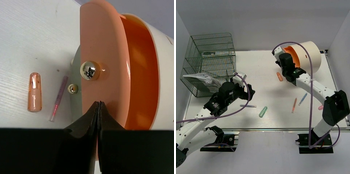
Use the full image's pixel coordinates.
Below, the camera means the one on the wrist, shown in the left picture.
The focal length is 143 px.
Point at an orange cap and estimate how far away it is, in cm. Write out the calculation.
Location: (35, 91)
Endpoints: (34, 72), (34, 111)
Size in pixels = 111 - 72 = 39 px
Actual size ≈ 8.6 cm
Distance from the camera = focal length × actual size / size in pixels = 143 × 8.6 / 39 = 31.5 cm
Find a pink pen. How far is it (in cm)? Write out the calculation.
Location: (58, 97)
Endpoints: (51, 121), (66, 75)
Size in pixels = √((66 - 51)² + (121 - 75)²) = 48 px
Actual size ≈ 11.7 cm
Distance from the camera = focal length × actual size / size in pixels = 143 × 11.7 / 48 = 34.9 cm
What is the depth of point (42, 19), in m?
0.35
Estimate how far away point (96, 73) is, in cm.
15.6
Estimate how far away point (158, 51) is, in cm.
17.2
